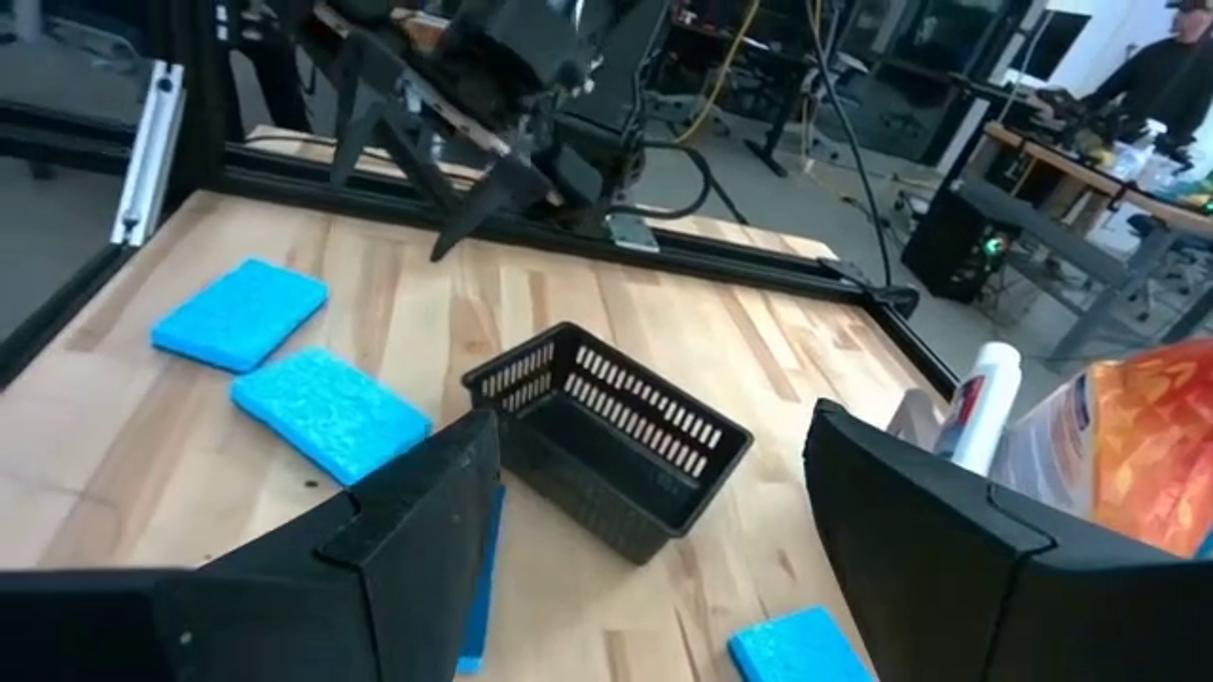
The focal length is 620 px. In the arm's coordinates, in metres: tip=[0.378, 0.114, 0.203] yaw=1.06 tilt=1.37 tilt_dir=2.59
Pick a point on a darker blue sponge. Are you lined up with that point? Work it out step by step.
Darker blue sponge: pixel (334, 413)
Going straight down, the gripper lands: below the picture
Error right in the picture: about -0.133 m
Error up in the picture: about 0.200 m
Picture right, in the arm's axes = (cos(yaw), sin(yaw)) = (cos(1.06), sin(1.06)) = (0.489, 0.872)
Picture up, in the arm's axes = (-sin(yaw), cos(yaw)) = (-0.872, 0.489)
Move = error right * picture right + error up * picture up = -0.133 * (0.489, 0.872) + 0.200 * (-0.872, 0.489) = (-0.239, -0.018) m
Goal = tip + move = (0.378, 0.114) + (-0.239, -0.018) = (0.139, 0.096) m
Length of the move = sqrt((-0.239)^2 + (-0.018)^2) = 0.240 m
Lined up (within 0.02 m)? 0.240 >= 0.02, so no
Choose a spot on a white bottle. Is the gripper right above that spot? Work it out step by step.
White bottle: pixel (971, 432)
Going straight down, the gripper lands: below the picture
Error right in the picture: about 0.257 m
Error up in the picture: about 0.217 m
Picture right, in the arm's axes = (cos(yaw), sin(yaw)) = (cos(1.06), sin(1.06)) = (0.489, 0.872)
Picture up, in the arm's axes = (-sin(yaw), cos(yaw)) = (-0.872, 0.489)
Move = error right * picture right + error up * picture up = 0.257 * (0.489, 0.872) + 0.217 * (-0.872, 0.489) = (-0.064, 0.330) m
Goal = tip + move = (0.378, 0.114) + (-0.064, 0.330) = (0.314, 0.444) m
Length of the move = sqrt((-0.064)^2 + 0.330^2) = 0.336 m
Lined up (within 0.02 m)? 0.336 >= 0.02, so no
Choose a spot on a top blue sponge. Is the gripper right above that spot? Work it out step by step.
Top blue sponge: pixel (234, 323)
Going straight down, the gripper lands: below the picture
Error right in the picture: about -0.221 m
Error up in the picture: about 0.263 m
Picture right, in the arm's axes = (cos(yaw), sin(yaw)) = (cos(1.06), sin(1.06)) = (0.489, 0.872)
Picture up, in the arm's axes = (-sin(yaw), cos(yaw)) = (-0.872, 0.489)
Move = error right * picture right + error up * picture up = -0.221 * (0.489, 0.872) + 0.263 * (-0.872, 0.489) = (-0.337, -0.064) m
Goal = tip + move = (0.378, 0.114) + (-0.337, -0.064) = (0.041, 0.050) m
Length of the move = sqrt((-0.337)^2 + (-0.064)^2) = 0.343 m
Lined up (within 0.02 m)? 0.343 >= 0.02, so no
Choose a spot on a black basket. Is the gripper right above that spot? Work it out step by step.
Black basket: pixel (626, 451)
Going straight down, the gripper lands: below the picture
Error right in the picture: about 0.050 m
Error up in the picture: about 0.234 m
Picture right, in the arm's axes = (cos(yaw), sin(yaw)) = (cos(1.06), sin(1.06)) = (0.489, 0.872)
Picture up, in the arm's axes = (-sin(yaw), cos(yaw)) = (-0.872, 0.489)
Move = error right * picture right + error up * picture up = 0.050 * (0.489, 0.872) + 0.234 * (-0.872, 0.489) = (-0.180, 0.158) m
Goal = tip + move = (0.378, 0.114) + (-0.180, 0.158) = (0.198, 0.272) m
Length of the move = sqrt((-0.180)^2 + 0.158^2) = 0.240 m
Lined up (within 0.02 m)? 0.240 >= 0.02, so no
